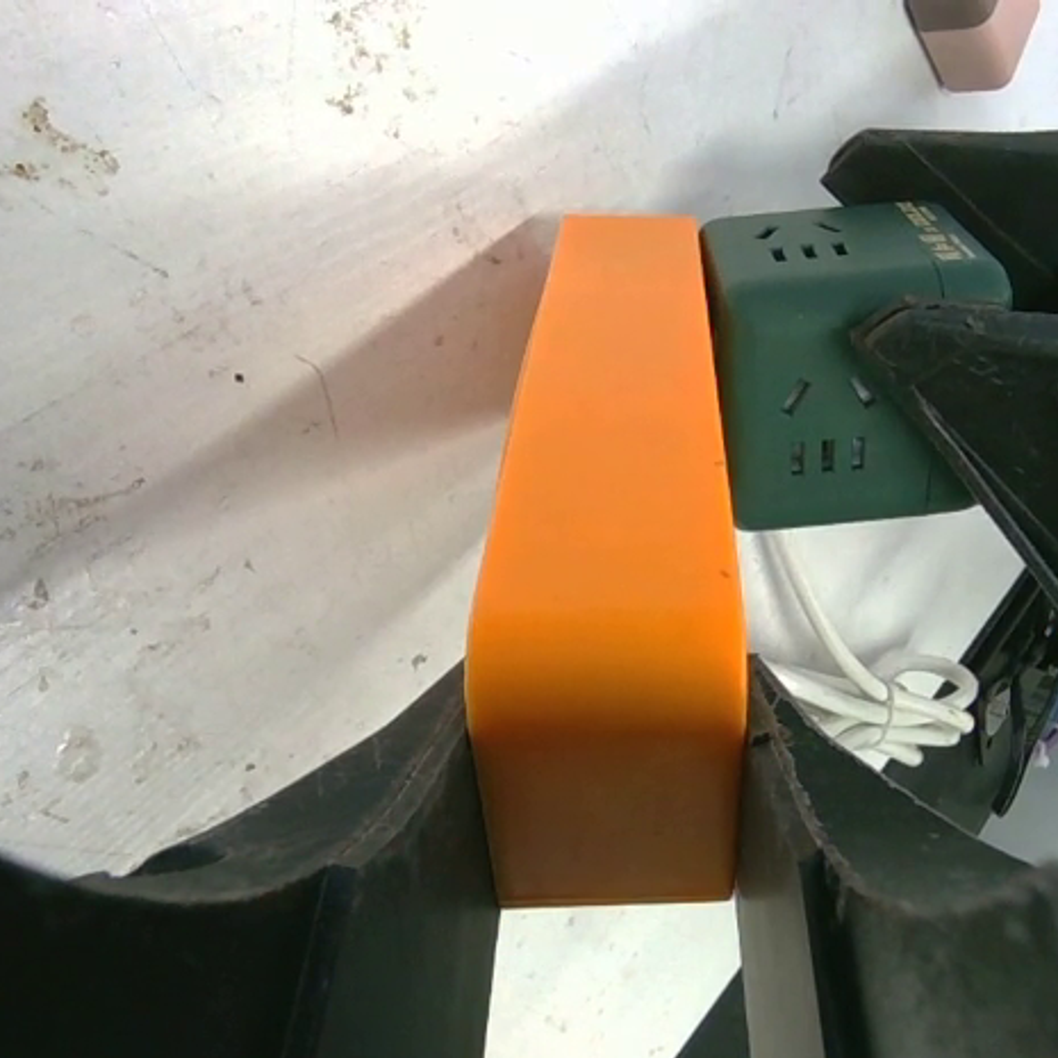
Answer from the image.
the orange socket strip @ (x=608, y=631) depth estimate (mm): 109
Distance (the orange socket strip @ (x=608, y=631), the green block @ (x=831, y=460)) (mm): 108
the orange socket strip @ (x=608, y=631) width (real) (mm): 30
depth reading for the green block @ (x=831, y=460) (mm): 204
